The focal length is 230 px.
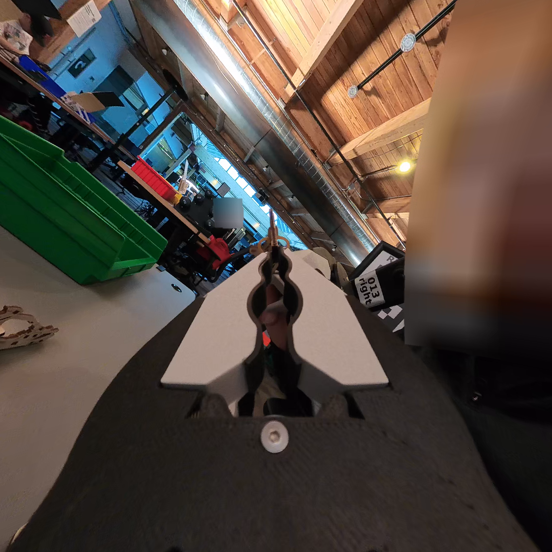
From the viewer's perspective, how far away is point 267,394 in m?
0.36

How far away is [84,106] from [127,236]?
348.5 centimetres

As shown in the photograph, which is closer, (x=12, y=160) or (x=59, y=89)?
(x=12, y=160)

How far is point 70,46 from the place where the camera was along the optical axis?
13.889 ft

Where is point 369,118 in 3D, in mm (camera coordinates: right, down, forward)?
(1312, -2208, 3237)

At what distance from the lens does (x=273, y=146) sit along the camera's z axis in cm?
419.8

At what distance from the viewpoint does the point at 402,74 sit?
2.53 m

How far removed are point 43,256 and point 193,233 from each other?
1.47 metres

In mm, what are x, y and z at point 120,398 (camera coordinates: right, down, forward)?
(-40, 32, 60)

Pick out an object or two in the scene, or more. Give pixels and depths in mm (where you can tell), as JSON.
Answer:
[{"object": "green bin", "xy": [74, 215], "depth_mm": 330}, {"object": "wooden offcut sheet", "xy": [17, 328]}, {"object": "grey table", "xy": [89, 313], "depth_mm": 320}]

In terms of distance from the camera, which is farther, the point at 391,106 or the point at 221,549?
the point at 391,106

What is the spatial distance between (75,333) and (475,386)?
433 millimetres

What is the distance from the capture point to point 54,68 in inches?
164.43

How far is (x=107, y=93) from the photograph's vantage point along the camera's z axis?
271.8cm

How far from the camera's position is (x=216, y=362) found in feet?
0.23

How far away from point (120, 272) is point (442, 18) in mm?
3010

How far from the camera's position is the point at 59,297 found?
30.2 centimetres

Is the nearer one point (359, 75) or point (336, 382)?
point (336, 382)
